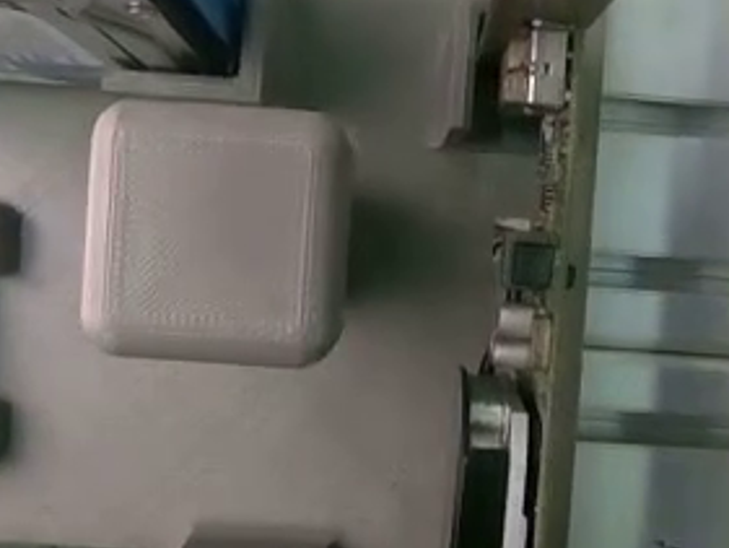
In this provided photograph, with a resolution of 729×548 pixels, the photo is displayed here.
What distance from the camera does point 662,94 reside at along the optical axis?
0.844ft

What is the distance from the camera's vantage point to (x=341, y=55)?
25.4cm

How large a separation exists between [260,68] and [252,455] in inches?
3.83

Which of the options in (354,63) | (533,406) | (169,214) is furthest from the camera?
(354,63)

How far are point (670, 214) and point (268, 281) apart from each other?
0.17m

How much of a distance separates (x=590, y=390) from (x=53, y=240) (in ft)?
0.46

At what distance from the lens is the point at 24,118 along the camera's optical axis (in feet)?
0.84

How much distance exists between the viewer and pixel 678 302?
0.26 metres

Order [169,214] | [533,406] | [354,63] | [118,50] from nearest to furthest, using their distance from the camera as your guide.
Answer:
[169,214]
[533,406]
[118,50]
[354,63]

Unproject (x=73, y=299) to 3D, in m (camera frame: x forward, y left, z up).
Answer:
(0.256, 0.071, -0.006)

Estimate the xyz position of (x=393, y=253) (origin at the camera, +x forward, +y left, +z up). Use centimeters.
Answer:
(25.5, -0.7, 0.5)

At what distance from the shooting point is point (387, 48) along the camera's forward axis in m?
0.25

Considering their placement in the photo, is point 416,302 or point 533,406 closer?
point 533,406

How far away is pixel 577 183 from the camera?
0.594 feet

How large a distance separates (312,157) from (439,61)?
0.485 ft

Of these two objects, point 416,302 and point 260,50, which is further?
point 416,302

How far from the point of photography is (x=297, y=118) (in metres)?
0.12

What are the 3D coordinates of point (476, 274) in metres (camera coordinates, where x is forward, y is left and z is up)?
(0.254, -0.028, 0.000)

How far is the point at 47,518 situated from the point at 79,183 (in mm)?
83

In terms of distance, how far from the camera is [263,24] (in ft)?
0.71

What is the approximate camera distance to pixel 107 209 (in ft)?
0.38

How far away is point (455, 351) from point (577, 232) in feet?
0.26
